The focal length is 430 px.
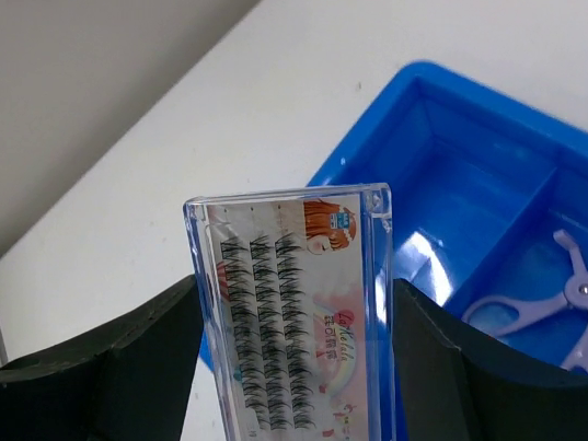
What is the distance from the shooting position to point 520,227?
222mm

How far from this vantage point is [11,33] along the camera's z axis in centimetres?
36.3

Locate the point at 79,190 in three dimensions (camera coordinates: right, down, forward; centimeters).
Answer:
(-21.9, -3.0, 44.8)

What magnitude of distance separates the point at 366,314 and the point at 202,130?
0.30 m

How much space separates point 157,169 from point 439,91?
0.908 feet

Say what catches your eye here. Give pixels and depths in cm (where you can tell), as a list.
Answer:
- lilac clip [567,301]: 20.7 cm
- clear lash case [294,334]

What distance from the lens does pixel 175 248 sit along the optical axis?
369 mm

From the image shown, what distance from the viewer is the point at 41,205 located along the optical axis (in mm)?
489

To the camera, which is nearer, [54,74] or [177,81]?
[54,74]

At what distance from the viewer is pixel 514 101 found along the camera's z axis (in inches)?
7.85

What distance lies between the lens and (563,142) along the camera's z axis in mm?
184

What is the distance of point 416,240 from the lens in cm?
27.9

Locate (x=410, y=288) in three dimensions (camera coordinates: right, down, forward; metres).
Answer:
(0.035, 0.021, 0.129)

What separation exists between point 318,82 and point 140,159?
0.618ft

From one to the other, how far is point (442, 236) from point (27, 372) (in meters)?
0.25

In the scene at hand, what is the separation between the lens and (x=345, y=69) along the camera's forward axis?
0.35 m

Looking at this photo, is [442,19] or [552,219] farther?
[442,19]

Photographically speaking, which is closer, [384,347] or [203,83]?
[384,347]
